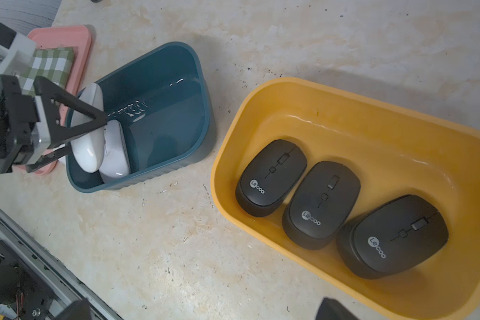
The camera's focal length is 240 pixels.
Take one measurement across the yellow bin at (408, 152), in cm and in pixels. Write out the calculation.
Physical size ≈ 16.1 cm
Edges: (323, 278), (408, 109)
Size in the image = √((408 - 323)² + (278 - 109)²) = 189 px
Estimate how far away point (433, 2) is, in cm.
27.6
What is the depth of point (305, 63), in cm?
31.9
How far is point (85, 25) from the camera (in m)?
0.509
